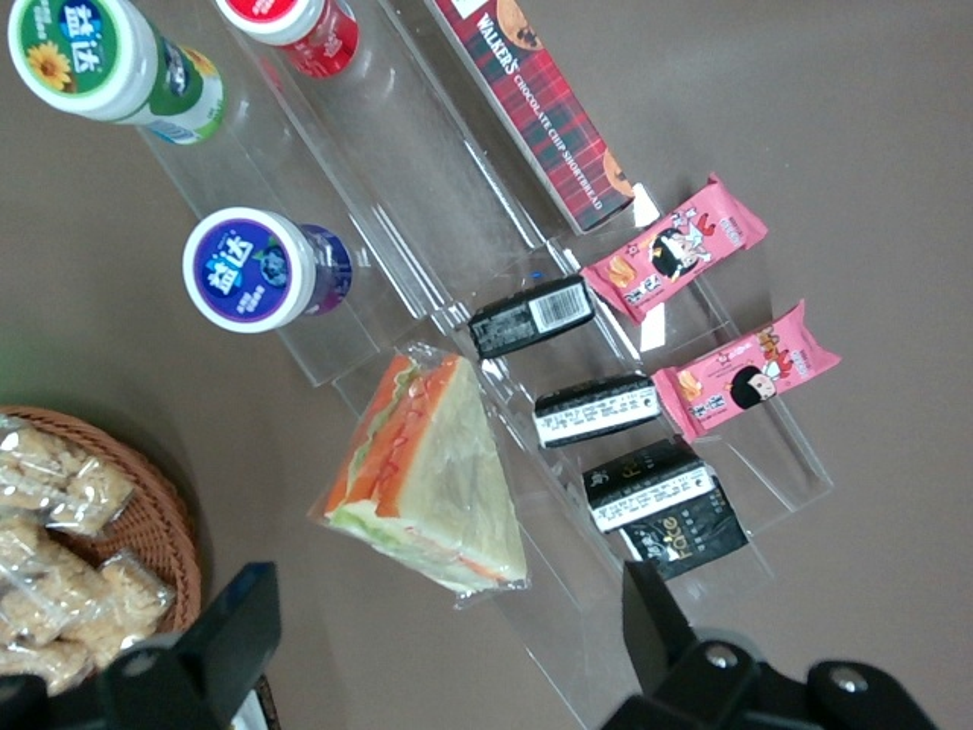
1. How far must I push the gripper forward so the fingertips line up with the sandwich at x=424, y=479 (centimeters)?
10.4 cm
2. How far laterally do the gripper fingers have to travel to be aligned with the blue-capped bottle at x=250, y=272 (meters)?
left by 0.096 m
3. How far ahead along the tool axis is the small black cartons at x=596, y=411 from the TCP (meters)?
0.194 m
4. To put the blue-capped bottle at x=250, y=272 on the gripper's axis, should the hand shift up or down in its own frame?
up
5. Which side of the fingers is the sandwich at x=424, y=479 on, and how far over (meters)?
left by 0.021 m
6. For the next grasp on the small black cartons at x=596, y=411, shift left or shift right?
right
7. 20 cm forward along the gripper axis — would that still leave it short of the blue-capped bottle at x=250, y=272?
no
